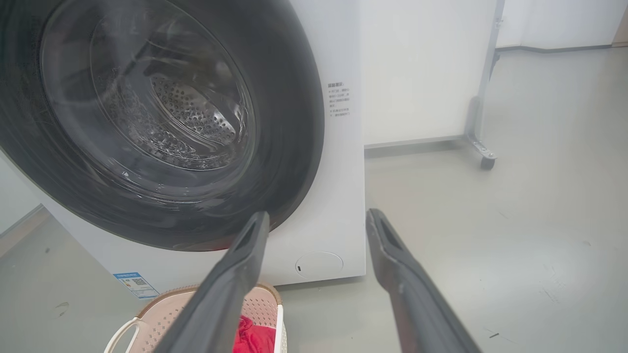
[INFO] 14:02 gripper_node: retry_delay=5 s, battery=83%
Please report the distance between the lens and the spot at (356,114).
~346 millimetres

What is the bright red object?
It is a piece of red fabric.

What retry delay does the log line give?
The retry delay is 5 s.

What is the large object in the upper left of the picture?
It is a front-loading washing machine.

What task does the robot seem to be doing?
Handling laundry

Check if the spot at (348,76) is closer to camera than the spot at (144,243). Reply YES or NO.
YES

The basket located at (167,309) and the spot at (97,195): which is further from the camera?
The basket located at (167,309)

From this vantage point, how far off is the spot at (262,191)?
~392 millimetres

